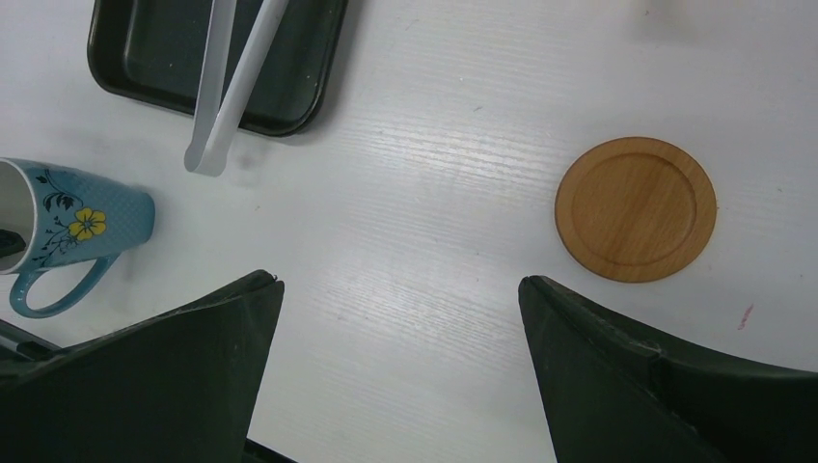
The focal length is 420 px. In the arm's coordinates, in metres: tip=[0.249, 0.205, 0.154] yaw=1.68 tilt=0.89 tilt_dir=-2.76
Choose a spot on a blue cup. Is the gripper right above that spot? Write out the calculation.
Blue cup: pixel (80, 217)
Spot straight below the gripper: (468, 251)
Error right in the picture ≈ -0.275 m
Error up in the picture ≈ 0.021 m
Picture right, in the arm's axes = (cos(yaw), sin(yaw)) = (cos(1.68), sin(1.68)) = (-0.109, 0.994)
Picture up, in the arm's axes = (-sin(yaw), cos(yaw)) = (-0.994, -0.109)
Move = error right × picture right + error up × picture up = -0.275 × (-0.109, 0.994) + 0.021 × (-0.994, -0.109) = (0.009, -0.276) m
New position = tip + move = (0.249, 0.205) + (0.009, -0.276) = (0.258, -0.071) m
Length of the move = √(0.009² + (-0.276)²) = 0.276 m
Lined up (within 0.02 m)? 0.276 ≥ 0.02, so no
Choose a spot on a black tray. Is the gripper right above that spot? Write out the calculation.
Black tray: pixel (149, 33)
Spot straight below the gripper: (468, 251)
Error right in the picture ≈ -0.291 m
Error up in the picture ≈ 0.188 m
Picture right, in the arm's axes = (cos(yaw), sin(yaw)) = (cos(1.68), sin(1.68)) = (-0.109, 0.994)
Picture up, in the arm's axes = (-sin(yaw), cos(yaw)) = (-0.994, -0.109)
Move = error right × picture right + error up × picture up = -0.291 × (-0.109, 0.994) + 0.188 × (-0.994, -0.109) = (-0.155, -0.310) m
New position = tip + move = (0.249, 0.205) + (-0.155, -0.310) = (0.094, -0.105) m
Length of the move = √((-0.155)² + (-0.310)²) = 0.347 m
Lined up (within 0.02 m)? 0.347 ≥ 0.02, so no
